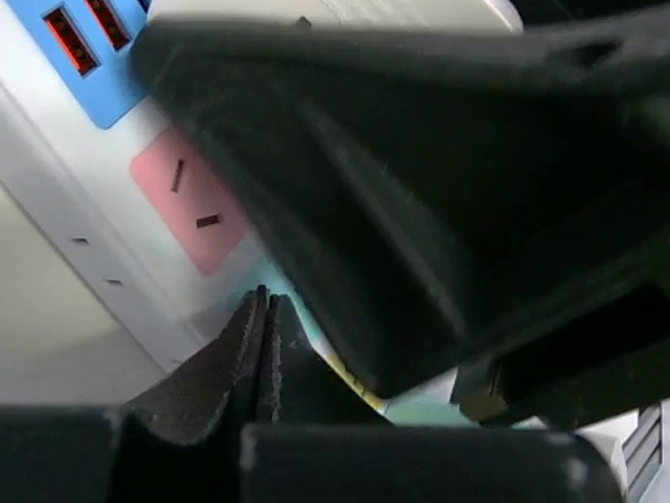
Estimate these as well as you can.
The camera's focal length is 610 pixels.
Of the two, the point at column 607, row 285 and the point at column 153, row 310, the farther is the point at column 153, row 310.
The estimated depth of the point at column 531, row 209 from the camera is 0.092 m.
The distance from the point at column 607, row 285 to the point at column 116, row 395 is 0.126 m.
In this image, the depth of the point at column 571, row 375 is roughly 0.098 m.
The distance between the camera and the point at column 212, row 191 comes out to 0.141 m.
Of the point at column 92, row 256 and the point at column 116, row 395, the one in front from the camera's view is the point at column 92, row 256.
